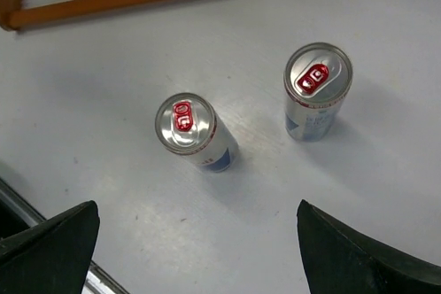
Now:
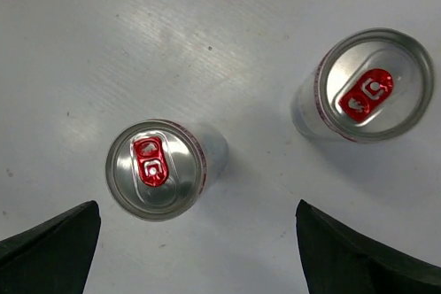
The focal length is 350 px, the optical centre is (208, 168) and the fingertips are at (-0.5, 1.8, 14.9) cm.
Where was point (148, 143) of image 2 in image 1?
[183, 105]
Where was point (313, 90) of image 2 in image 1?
[283, 83]
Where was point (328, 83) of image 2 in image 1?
[291, 76]
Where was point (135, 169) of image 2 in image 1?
[173, 120]
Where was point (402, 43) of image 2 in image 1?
[332, 50]
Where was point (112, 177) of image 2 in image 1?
[158, 122]
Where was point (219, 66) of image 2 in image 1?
[234, 90]
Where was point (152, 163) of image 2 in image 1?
[184, 117]
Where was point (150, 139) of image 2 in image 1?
[185, 103]
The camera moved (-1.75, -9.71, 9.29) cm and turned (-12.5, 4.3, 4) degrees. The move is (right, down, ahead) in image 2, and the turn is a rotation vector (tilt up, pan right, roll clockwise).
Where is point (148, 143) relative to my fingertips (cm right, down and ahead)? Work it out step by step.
Same point in image 1: (183, 105)
Lens distortion: small
Without the rotation = (183, 105) rotated by (12.5, -4.3, -4) degrees = (146, 24)
Parallax in y = 24 - 143 = -119 px
Pixels from centre = 24 - 168 = -144 px
Depth = (focal length * move down - pixels from centre * move ahead) / parallax = (350 * (-9.71) - (-144) * 9.29) / (-119) = (-3398.5 - (-1337.76)) / (-119) = -2060.74 / (-119) = 17.3 cm
Right of the camera = (x - centre x) * depth / focal length = (148 - 208) * 17.3 / 350 = -3.0 cm
Down from the camera = (y - centre y) * depth / focal length = (143 - 168) * 17.3 / 350 = -1.2 cm
From the fingertips = (right, down, depth) - fingertips = (-3.0, -1.2, 17.3) - (-0.5, 1.8, 14.9) = (-2.5, -3.0, 2.4) cm
If I closed now, would that point be between the fingertips? no
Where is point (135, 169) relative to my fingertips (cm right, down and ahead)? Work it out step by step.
Same point in image 1: (173, 120)
Lens distortion: small
Without the rotation = (173, 120) rotated by (12.5, -4.3, -4) degrees = (137, 41)
Parallax in y = 41 - 169 = -128 px
Pixels from centre = 41 - 168 = -127 px
Depth = (focal length * move down - pixels from centre * move ahead) / parallax = (350 * (-9.71) - (-127) * 9.29) / (-128) = (-3398.5 - (-1179.83)) / (-128) = -2218.67 / (-128) = 17.3 cm
Right of the camera = (x - centre x) * depth / focal length = (135 - 208) * 17.3 / 350 = -3.6 cm
Down from the camera = (y - centre y) * depth / focal length = (169 - 168) * 17.3 / 350 = 0.0 cm
From the fingertips = (right, down, depth) - fingertips = (-3.6, 0.0, 17.3) - (-0.5, 1.8, 14.9) = (-3.1, -1.8, 2.4) cm
If I closed now, would that point be between the fingertips? no
